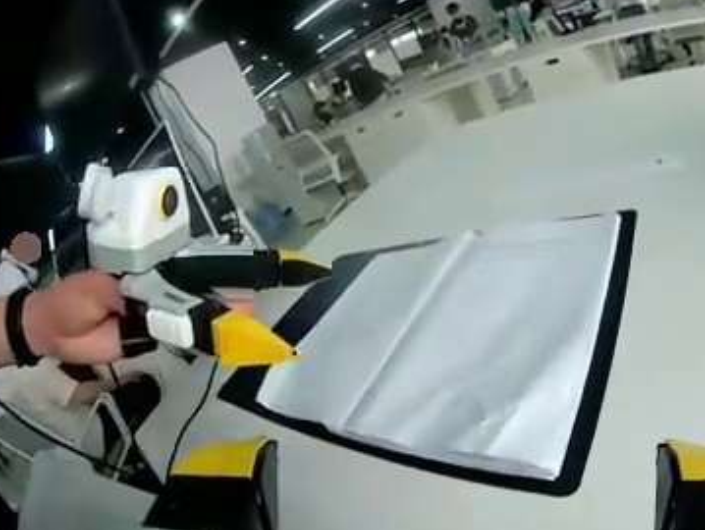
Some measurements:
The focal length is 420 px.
[request] Find the real distance, not the image one, between the surface at column 358, row 207 and the surface at column 535, row 519.
1: 145 in 2: 88 in 3: 32 in 4: 53 in
[reply] 3: 32 in
[request] distance from camera to the surface at column 326, row 474?
1: 27 in 2: 12 in
[reply] 2: 12 in
[request] Out of the surface at column 615, row 6 and the surface at column 358, row 207, which one is the farther away?
1: the surface at column 615, row 6 2: the surface at column 358, row 207
[reply] 1: the surface at column 615, row 6
[request] Guess how far the surface at column 376, row 307 is from the lens.
1: 39 in 2: 19 in
[reply] 2: 19 in
[request] What's the camera's distance to the surface at column 391, row 158?
1: 288 in 2: 117 in 3: 451 in 4: 184 in
[reply] 2: 117 in
[request] how far apart the surface at column 391, row 158 and the surface at column 376, row 307
1: 165 in 2: 65 in 3: 41 in 4: 104 in
[reply] 4: 104 in
[request] depth of the surface at column 535, row 519
1: 7 in 2: 11 in
[reply] 1: 7 in
[request] What's the depth to the surface at column 652, row 462?
1: 4 in 2: 7 in
[reply] 2: 7 in
